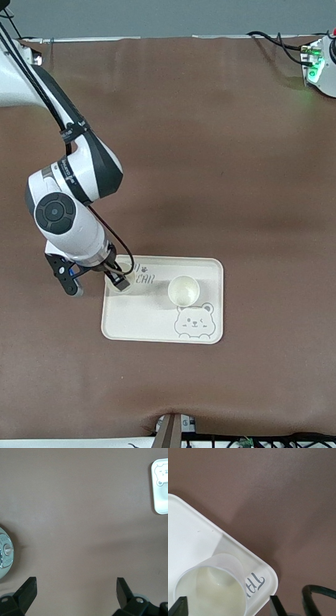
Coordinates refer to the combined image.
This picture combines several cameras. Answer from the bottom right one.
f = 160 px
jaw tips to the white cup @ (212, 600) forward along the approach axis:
37 mm
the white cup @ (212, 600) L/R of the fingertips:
left
